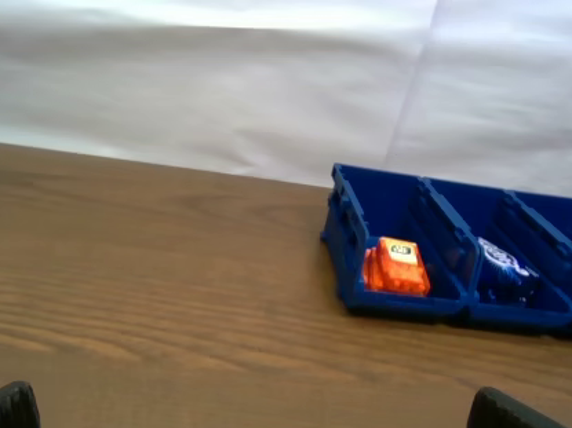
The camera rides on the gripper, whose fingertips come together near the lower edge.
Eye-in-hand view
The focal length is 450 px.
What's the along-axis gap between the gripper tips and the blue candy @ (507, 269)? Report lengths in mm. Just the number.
297
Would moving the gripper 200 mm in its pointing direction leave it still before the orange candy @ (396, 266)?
yes
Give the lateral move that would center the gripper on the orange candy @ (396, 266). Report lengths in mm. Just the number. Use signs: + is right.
+115
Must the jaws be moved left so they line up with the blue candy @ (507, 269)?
no
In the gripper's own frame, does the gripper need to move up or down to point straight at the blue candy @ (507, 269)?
down
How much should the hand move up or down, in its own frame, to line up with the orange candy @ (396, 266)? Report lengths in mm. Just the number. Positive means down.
+113
